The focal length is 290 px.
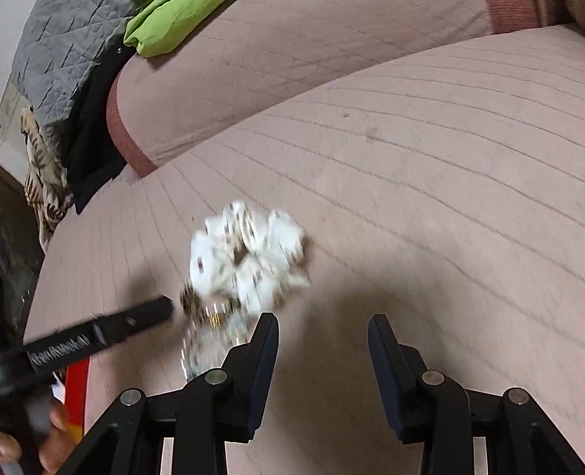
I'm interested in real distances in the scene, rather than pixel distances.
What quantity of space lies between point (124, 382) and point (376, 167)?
31.6cm

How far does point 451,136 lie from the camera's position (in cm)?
19.6

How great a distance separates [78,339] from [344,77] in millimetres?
388

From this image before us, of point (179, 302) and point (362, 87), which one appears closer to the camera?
point (179, 302)

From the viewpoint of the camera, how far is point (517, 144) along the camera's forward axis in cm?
16.1

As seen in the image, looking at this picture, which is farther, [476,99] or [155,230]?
[155,230]

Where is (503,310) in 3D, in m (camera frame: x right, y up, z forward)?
(0.108, -0.038, 0.120)

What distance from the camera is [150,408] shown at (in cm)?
6.8

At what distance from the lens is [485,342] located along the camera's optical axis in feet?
0.385

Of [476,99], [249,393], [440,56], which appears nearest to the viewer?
[249,393]

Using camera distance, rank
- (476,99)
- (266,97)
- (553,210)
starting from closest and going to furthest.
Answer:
1. (553,210)
2. (476,99)
3. (266,97)

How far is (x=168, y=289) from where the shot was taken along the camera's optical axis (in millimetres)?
273

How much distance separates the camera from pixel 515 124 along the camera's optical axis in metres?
0.169

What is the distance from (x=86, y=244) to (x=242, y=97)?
43.3 cm

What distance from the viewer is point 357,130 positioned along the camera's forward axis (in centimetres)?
25.6

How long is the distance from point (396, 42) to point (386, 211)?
0.283 metres

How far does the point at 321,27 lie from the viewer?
31.7 centimetres

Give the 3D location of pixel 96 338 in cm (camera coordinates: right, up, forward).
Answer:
(-10.2, -5.0, 12.0)

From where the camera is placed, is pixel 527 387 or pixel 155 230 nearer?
pixel 527 387

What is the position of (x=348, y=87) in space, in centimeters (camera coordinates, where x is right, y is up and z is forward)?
(6.4, 18.1, 31.6)

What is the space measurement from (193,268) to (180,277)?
0.093 meters

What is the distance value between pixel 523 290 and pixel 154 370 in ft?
0.947

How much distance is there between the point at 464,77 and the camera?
22.7 centimetres
